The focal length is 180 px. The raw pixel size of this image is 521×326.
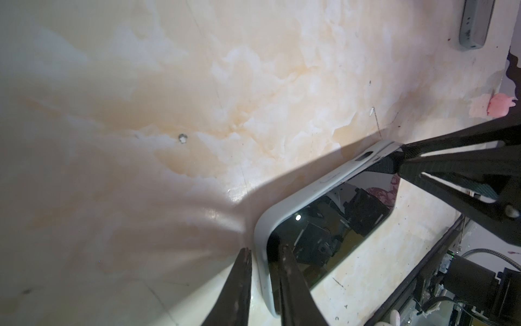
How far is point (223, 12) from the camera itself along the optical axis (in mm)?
75

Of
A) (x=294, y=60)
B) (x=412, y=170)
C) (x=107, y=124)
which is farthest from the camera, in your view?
(x=412, y=170)

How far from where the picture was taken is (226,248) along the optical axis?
95 millimetres

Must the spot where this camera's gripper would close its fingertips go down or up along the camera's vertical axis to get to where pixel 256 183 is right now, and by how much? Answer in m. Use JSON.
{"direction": "up", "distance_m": 0.037}

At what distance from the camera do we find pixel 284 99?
0.325ft

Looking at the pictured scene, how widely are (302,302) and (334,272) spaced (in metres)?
0.122

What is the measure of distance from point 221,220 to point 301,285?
0.147 ft

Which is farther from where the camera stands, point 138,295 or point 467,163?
point 467,163

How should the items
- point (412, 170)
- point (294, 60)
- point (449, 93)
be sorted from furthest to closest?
point (449, 93), point (412, 170), point (294, 60)

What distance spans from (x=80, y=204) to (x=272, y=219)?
0.076 m

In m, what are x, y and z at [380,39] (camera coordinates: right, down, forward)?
(0.087, -0.081, 0.136)

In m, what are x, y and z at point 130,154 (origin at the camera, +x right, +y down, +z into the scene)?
(-0.049, 0.000, 0.067)

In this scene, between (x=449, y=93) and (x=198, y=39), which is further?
(x=449, y=93)

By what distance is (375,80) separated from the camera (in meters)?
0.142

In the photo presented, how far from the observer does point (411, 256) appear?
0.271 meters

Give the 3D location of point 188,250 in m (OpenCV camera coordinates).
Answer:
(-0.035, 0.041, 0.085)

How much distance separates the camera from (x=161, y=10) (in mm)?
64

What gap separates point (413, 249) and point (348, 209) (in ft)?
0.756

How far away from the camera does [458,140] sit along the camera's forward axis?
139 millimetres

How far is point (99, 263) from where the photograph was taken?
6.7 centimetres

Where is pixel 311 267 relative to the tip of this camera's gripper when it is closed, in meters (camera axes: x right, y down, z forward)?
(0.032, 0.019, 0.027)

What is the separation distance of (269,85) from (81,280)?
0.346 feet

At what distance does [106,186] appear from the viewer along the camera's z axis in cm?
6.5

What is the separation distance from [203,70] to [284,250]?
0.273 ft

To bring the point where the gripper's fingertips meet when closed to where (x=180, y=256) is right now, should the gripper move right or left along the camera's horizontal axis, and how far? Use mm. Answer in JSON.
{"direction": "left", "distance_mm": 37}

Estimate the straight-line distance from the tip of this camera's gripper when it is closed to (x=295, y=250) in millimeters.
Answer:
24

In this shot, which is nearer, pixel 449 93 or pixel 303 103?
pixel 303 103
